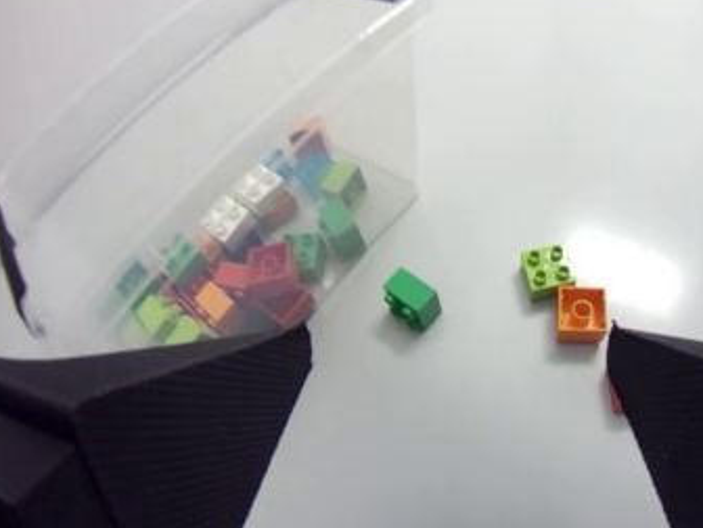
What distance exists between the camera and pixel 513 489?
0.252 meters

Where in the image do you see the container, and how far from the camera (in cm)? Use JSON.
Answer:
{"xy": [143, 124], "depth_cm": 32.8}

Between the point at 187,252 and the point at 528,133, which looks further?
the point at 528,133

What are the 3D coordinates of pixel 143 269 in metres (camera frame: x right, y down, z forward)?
(-0.089, 0.004, 0.189)

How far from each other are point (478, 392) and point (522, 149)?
21.3 cm

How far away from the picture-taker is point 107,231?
1.115 feet

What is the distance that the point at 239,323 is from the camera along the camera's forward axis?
286mm

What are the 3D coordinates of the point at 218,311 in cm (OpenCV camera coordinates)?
(-7.7, 2.7, 26.4)

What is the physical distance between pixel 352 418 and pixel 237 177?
0.178 meters

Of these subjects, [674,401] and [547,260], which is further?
[547,260]

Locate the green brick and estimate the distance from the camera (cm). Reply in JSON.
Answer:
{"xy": [415, 300], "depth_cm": 30.1}

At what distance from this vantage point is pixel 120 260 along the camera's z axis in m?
0.183

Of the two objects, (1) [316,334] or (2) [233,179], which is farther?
(1) [316,334]

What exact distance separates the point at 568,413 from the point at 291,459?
18.2 cm

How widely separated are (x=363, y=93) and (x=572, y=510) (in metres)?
0.274

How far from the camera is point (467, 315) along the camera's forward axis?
1.045 feet

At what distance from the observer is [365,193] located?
31.9cm

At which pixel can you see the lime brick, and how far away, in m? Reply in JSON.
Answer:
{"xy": [545, 267], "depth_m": 0.299}

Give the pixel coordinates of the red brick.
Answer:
(611, 394)

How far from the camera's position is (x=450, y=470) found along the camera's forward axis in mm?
269

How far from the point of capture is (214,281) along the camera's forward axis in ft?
0.812
